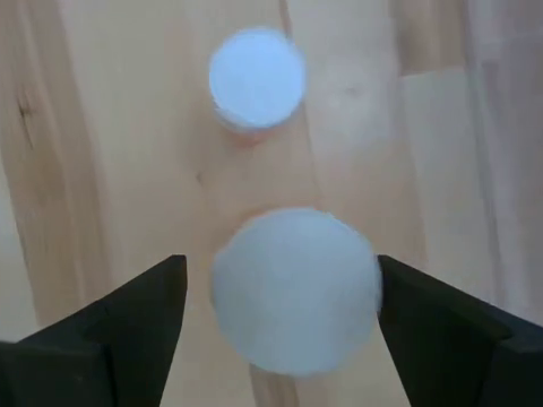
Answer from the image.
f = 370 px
Query: Can you estimate how wide the small bottle seen at (257, 77) actually is? (in cm) Number only.
Result: 2.7
Query: How long would a straight line from the small bottle seen at (257, 77) to the white cap seen at (295, 289) be? (in cm) Number only.
Result: 6.1
